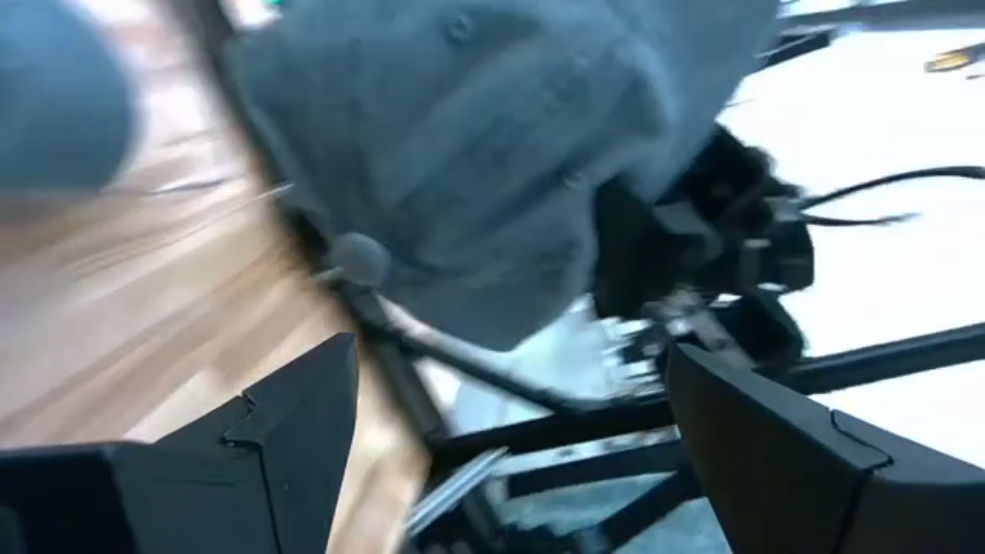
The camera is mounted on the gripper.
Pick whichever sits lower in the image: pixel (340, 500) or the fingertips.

Pixel (340, 500).

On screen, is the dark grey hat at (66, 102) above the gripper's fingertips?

Yes.

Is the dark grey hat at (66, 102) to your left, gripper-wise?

Yes.

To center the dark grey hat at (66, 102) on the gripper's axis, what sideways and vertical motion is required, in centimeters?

Left 26.3 cm; up 5.5 cm.

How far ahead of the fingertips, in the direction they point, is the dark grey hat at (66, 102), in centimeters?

21.1 cm.

